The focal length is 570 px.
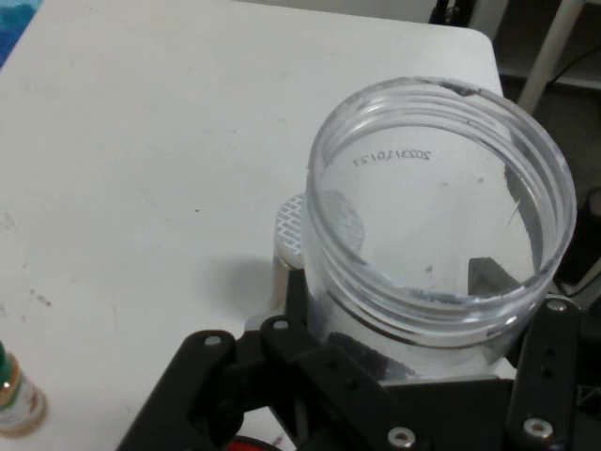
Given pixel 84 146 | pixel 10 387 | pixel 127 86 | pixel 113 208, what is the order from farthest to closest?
pixel 127 86
pixel 84 146
pixel 113 208
pixel 10 387

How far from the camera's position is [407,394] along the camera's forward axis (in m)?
0.12

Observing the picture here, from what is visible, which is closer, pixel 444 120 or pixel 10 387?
pixel 444 120

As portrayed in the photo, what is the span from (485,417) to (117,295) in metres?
0.43

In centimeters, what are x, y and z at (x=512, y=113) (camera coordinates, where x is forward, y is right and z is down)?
(16.9, 6.2, -3.3)

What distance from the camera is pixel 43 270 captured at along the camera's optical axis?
0.50m

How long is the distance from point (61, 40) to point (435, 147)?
0.64 m

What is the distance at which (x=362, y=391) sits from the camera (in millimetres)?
105

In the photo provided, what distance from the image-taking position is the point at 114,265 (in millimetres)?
513

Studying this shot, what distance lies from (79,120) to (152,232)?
17.4 cm

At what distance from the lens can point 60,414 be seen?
0.43m

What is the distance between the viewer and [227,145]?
0.61m

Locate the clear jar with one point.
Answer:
(441, 225)

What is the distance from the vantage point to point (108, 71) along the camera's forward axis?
66.7 cm

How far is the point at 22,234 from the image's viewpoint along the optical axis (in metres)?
0.53

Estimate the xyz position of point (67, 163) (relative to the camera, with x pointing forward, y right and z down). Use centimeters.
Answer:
(57.9, -23.7, -6.3)

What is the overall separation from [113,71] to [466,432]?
655mm

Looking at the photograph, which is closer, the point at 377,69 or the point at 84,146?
the point at 84,146
